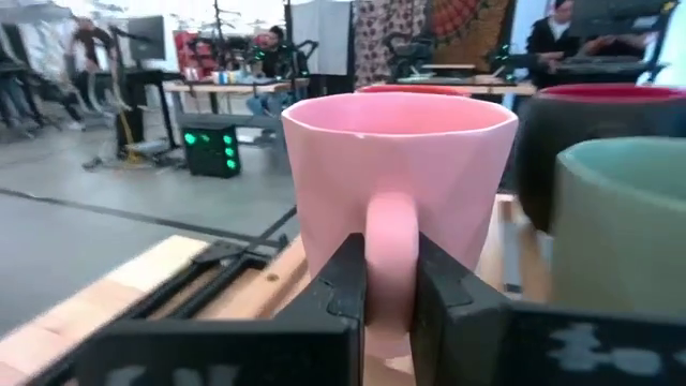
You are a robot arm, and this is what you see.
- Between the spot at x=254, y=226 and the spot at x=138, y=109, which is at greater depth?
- The spot at x=138, y=109.
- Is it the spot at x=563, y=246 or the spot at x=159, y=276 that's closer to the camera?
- The spot at x=563, y=246.
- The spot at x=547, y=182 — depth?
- 0.7 feet.
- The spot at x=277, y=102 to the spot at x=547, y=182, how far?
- 10.8 feet.
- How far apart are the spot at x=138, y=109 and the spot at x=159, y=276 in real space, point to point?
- 12.9 feet.
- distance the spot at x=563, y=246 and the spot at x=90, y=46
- 15.8 feet.
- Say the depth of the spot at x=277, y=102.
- 10.9 feet.
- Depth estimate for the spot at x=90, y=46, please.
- 12.1 feet.
